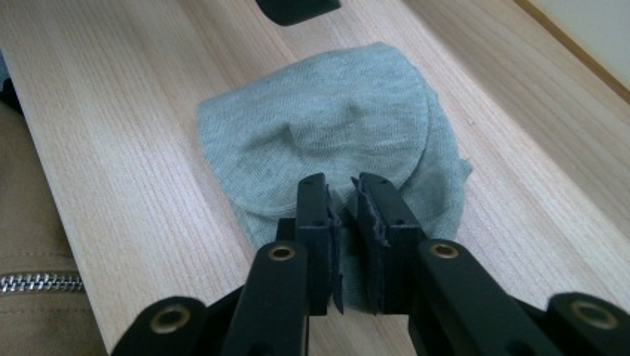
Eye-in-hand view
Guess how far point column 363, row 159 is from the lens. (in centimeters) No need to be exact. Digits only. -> 10
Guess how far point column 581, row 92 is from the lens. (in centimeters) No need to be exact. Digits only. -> 13
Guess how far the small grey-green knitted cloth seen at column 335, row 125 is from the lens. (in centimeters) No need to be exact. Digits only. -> 9
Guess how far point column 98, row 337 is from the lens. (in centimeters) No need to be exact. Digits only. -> 12
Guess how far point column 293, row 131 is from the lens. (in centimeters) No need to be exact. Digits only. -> 10
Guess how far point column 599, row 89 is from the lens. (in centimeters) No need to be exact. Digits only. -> 13
